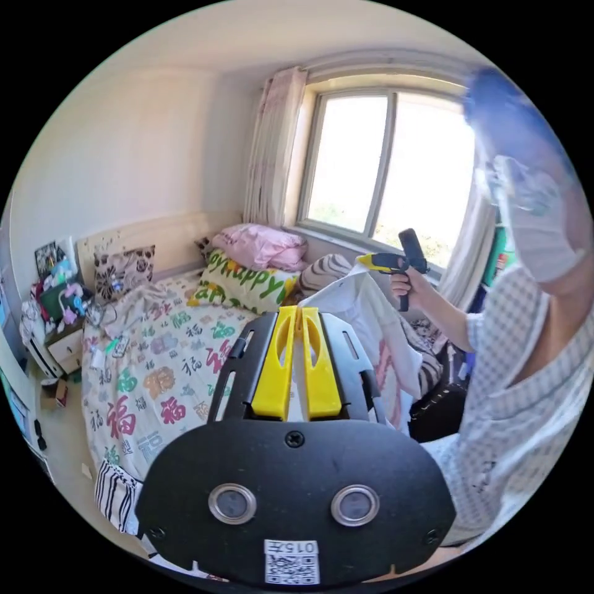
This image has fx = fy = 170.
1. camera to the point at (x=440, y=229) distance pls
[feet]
3.4 feet
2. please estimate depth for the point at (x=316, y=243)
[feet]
5.0 feet
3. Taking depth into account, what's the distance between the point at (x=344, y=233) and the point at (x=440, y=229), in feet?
2.8 feet
